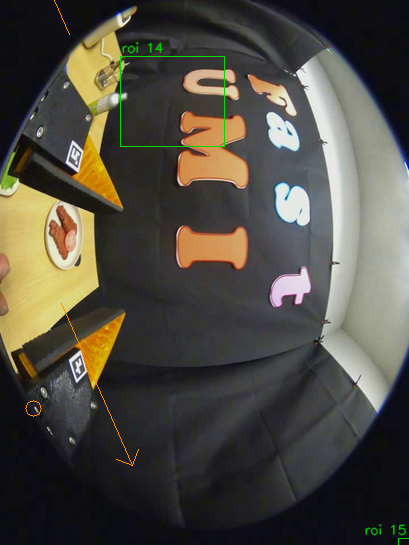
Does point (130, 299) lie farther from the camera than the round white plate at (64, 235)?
yes
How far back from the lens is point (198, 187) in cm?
62 centimetres
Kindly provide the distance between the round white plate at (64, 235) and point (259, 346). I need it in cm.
94 centimetres
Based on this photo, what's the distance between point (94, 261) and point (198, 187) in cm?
54 centimetres
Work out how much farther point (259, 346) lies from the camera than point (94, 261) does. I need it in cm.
15 centimetres
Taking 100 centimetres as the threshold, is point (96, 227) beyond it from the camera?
no
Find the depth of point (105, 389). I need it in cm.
55 centimetres
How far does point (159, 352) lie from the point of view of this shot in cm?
71 centimetres
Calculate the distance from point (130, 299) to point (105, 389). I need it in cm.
43 centimetres
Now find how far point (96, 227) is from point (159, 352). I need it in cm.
60 centimetres
